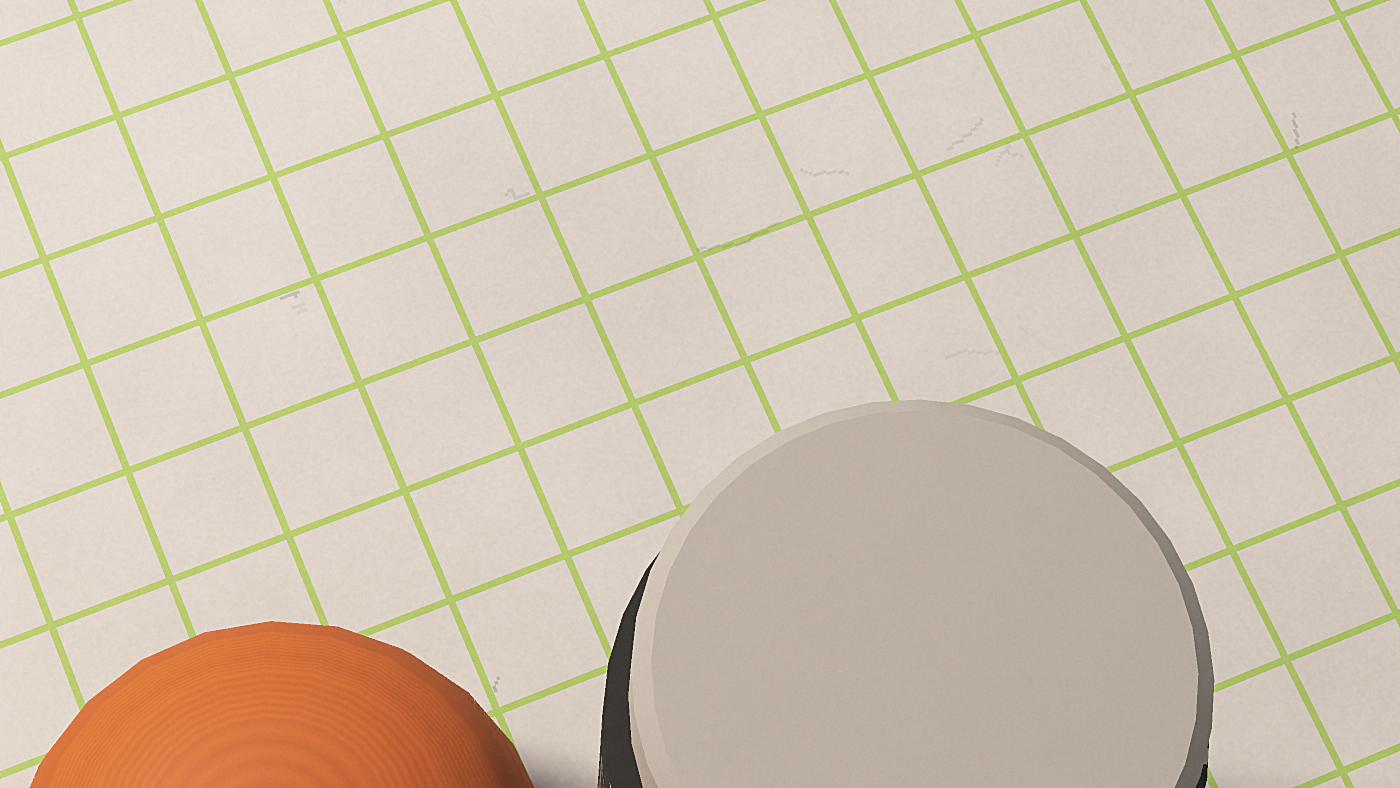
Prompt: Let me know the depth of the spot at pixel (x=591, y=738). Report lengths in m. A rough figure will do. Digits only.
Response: 0.50

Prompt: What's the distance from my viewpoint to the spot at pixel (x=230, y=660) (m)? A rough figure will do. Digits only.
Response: 0.45

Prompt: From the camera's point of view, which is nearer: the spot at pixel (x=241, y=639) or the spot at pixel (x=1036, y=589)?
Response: spot at pixel (x=1036, y=589)

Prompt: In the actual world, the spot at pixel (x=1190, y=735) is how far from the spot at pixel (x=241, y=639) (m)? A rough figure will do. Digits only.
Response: 0.13

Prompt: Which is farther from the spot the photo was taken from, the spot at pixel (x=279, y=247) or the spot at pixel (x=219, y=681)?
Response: spot at pixel (x=279, y=247)

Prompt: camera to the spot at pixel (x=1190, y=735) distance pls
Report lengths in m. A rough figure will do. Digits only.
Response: 0.38

